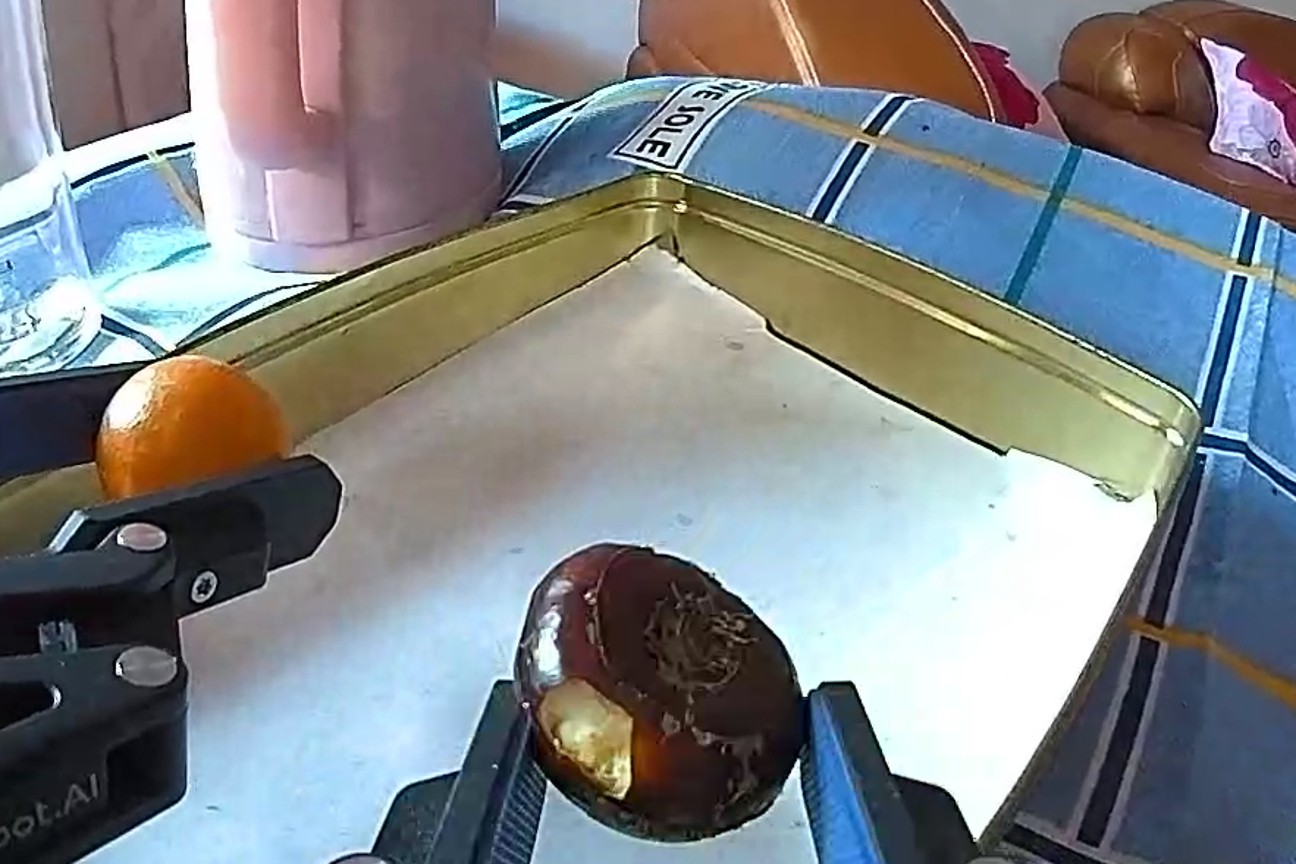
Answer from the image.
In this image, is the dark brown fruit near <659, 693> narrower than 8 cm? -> Yep.
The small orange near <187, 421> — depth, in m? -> Approximately 0.138 m.
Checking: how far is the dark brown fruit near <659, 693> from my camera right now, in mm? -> Roughly 106 mm.
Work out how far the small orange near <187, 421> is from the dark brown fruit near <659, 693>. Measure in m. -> roughly 0.094 m
